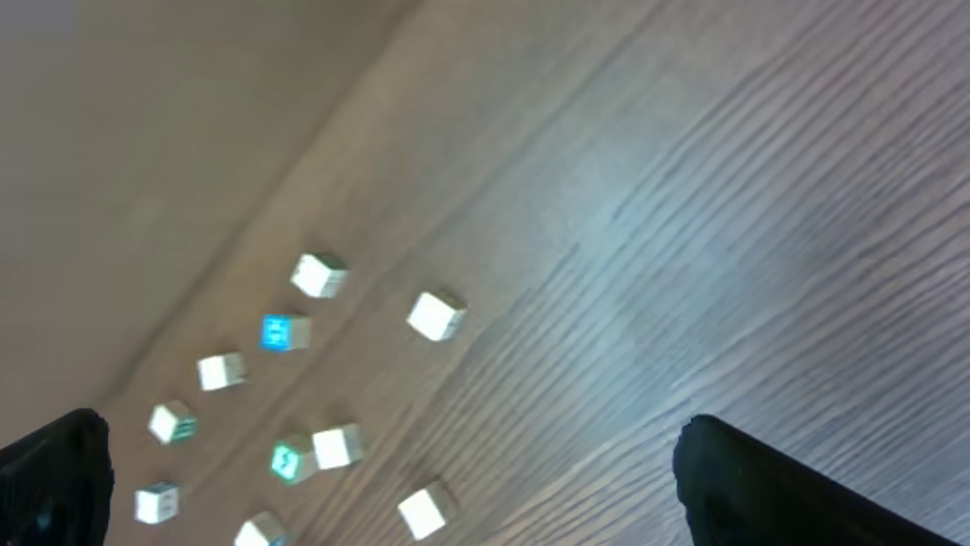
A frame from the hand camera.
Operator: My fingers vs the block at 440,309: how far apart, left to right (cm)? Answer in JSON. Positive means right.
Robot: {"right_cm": 2.5}
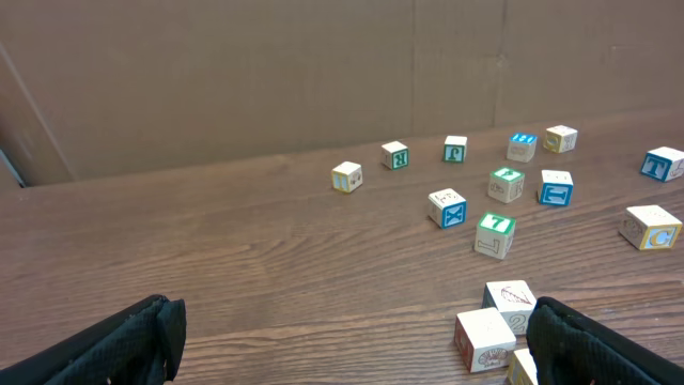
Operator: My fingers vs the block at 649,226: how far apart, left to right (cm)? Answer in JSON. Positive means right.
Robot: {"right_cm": 28.0}
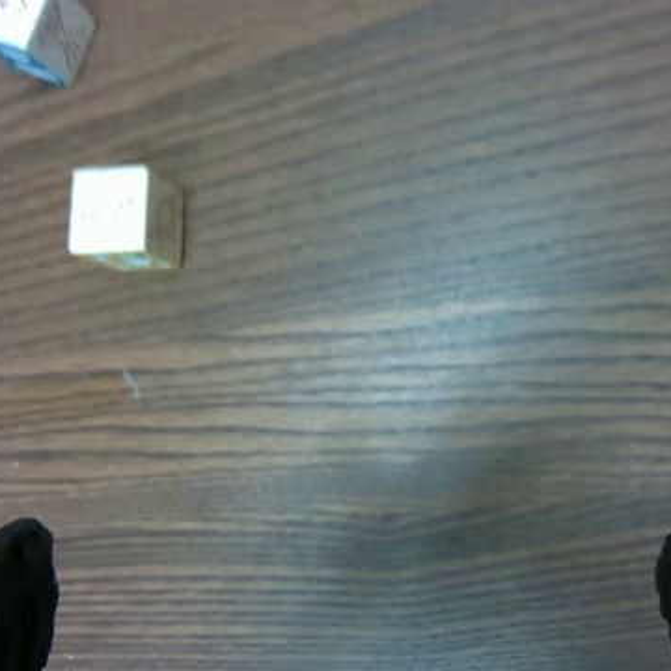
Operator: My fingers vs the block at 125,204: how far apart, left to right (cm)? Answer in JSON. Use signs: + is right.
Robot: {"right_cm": -8.7}
